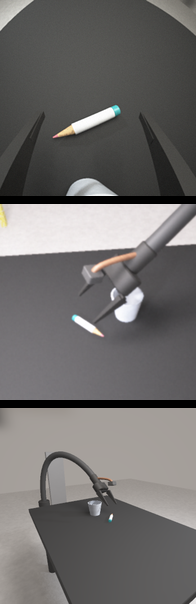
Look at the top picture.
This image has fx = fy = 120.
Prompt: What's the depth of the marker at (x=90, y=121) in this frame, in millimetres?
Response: 183 mm

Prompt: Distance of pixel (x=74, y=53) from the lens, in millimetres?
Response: 229 mm

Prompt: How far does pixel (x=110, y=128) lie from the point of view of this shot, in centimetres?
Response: 20.5 cm

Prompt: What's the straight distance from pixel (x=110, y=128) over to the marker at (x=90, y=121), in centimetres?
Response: 4.3 cm

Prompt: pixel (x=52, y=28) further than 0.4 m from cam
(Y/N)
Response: N

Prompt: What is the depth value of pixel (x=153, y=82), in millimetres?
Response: 251 mm

